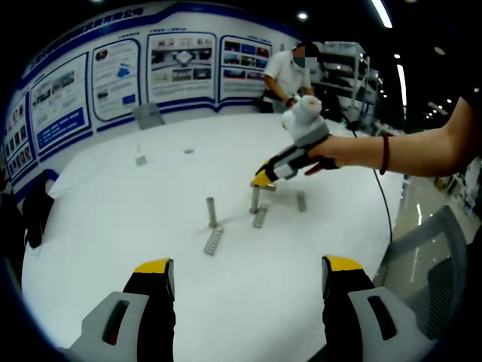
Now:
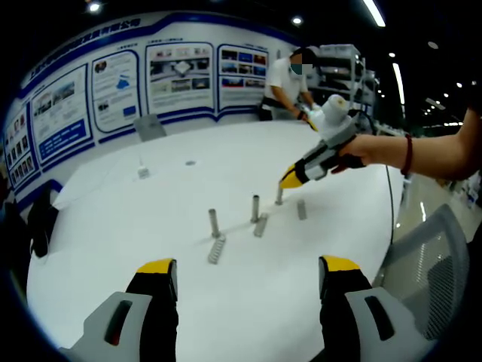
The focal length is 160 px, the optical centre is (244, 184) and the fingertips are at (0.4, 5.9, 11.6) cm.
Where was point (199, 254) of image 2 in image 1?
[196, 245]
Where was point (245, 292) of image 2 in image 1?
[244, 285]
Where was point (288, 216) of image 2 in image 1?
[287, 208]
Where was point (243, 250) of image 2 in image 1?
[242, 242]
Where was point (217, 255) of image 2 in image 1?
[214, 246]
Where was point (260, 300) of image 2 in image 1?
[259, 294]
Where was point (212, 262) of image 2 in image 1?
[209, 254]
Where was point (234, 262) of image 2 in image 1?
[232, 254]
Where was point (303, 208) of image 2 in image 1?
[302, 201]
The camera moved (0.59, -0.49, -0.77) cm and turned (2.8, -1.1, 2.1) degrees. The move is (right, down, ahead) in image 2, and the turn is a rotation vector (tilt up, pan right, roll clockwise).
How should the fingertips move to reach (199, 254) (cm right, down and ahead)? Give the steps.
Same point in image 1: (196, 245)
Lens distortion: small
Corrected for the turn = (196, 245) rotated by (-2.8, 1.1, -2.1) degrees = (201, 255)
Shift in x = 201 - 199 = 2 px, too small to triangulate
Depth by eye: about 23.8 cm
Right of the camera: about -7.5 cm
Down from the camera: about 11.5 cm
Offset = (right, down, depth) - fingertips = (-7.5, 11.5, 23.8) - (0.4, 5.9, 11.6) = (-7.9, 5.6, 12.2) cm
Between the fingers? no
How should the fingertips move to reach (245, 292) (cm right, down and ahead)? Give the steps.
Same point in image 1: (244, 285)
Lens distortion: too large to triangulate
Depth by eye: about 18.4 cm
Right of the camera: about 0.2 cm
Down from the camera: about 14.7 cm
Offset = (right, down, depth) - fingertips = (0.2, 14.7, 18.4) - (0.4, 5.9, 11.6) = (-0.2, 8.8, 6.8) cm
Between the fingers? no
